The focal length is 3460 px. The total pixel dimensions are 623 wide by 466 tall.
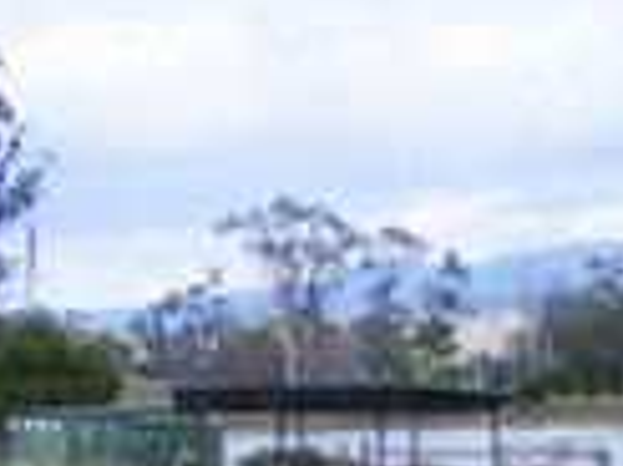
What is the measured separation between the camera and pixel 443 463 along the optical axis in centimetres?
5692

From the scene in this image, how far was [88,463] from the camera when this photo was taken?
168ft

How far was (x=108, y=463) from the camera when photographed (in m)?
51.3

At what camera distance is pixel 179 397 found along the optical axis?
170 feet

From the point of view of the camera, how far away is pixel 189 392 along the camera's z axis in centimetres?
5158

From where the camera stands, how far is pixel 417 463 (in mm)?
51600

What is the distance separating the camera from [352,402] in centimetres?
5210

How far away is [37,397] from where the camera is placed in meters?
62.9

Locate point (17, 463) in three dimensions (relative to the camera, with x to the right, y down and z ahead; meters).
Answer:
(-4.13, 3.31, 50.99)

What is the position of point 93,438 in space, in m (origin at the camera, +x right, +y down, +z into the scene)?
(-3.12, 3.01, 51.87)

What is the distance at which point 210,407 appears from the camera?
172 ft
